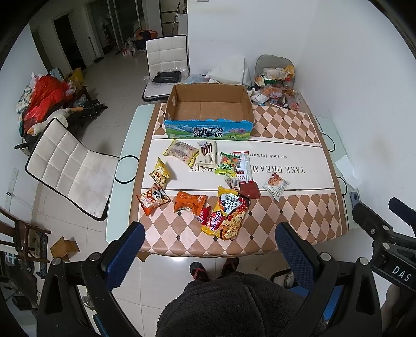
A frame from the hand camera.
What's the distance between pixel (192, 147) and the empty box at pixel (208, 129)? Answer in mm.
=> 88
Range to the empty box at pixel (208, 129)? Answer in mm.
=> 577
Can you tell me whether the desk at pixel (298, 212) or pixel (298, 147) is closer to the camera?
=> desk at pixel (298, 212)
